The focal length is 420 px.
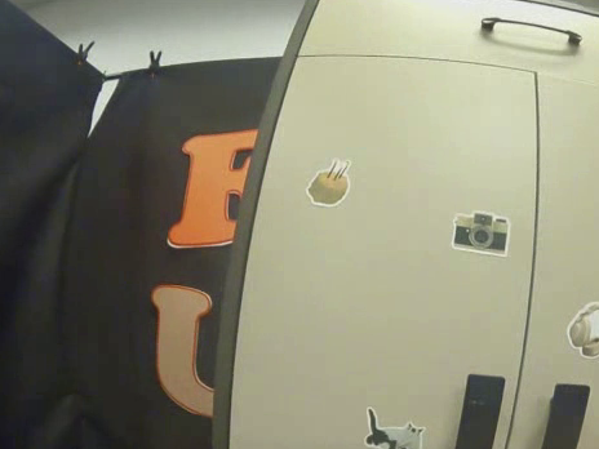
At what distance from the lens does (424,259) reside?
311mm

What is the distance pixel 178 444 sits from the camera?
0.81 metres

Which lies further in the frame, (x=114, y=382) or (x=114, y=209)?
(x=114, y=209)

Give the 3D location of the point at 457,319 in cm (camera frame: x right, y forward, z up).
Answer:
(12.0, 29.0, -8.1)

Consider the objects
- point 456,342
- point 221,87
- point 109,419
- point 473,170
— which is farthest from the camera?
point 221,87

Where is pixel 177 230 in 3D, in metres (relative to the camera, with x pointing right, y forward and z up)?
(-0.288, 0.944, -0.008)

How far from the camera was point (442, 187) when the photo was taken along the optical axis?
32.6 cm

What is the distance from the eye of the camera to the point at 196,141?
1.01 meters

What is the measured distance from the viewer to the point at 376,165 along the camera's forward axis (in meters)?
0.35

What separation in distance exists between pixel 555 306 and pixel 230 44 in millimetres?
1133

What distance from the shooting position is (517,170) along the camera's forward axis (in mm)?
315

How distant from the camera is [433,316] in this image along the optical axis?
296mm

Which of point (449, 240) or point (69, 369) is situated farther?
point (69, 369)

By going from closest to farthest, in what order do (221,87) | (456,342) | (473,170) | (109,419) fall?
(456,342), (473,170), (109,419), (221,87)

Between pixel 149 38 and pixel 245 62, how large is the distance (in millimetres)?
399

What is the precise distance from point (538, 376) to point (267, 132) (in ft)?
1.11

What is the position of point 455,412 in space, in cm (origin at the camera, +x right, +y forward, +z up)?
(11.6, 26.9, -16.3)

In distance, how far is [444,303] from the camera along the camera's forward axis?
297 mm

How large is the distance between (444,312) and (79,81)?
44.29 inches

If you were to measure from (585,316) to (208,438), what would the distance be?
2.751 ft

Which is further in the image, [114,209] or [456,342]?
[114,209]

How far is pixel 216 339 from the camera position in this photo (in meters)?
0.85

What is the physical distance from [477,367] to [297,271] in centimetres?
16.8
